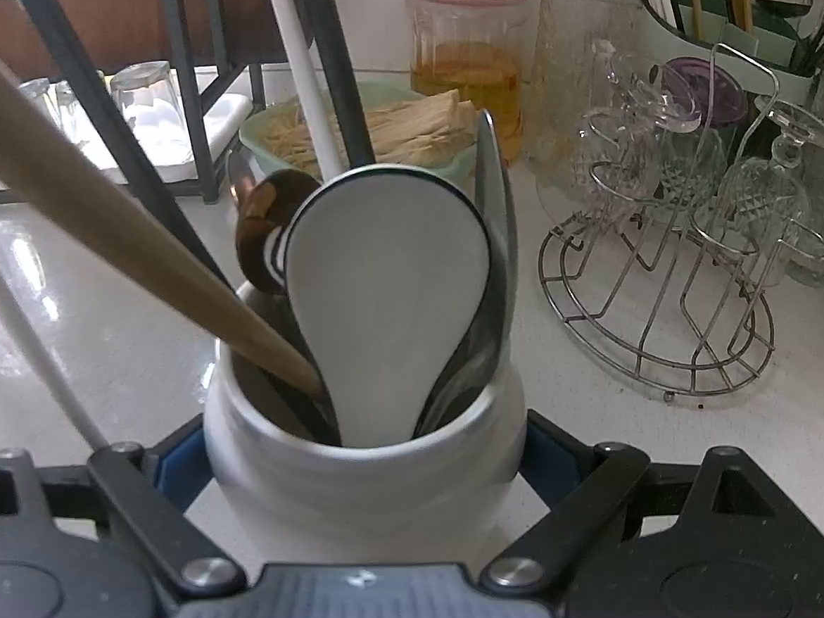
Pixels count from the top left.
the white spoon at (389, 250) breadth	4 centimeters
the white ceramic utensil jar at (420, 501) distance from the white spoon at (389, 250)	5 centimeters
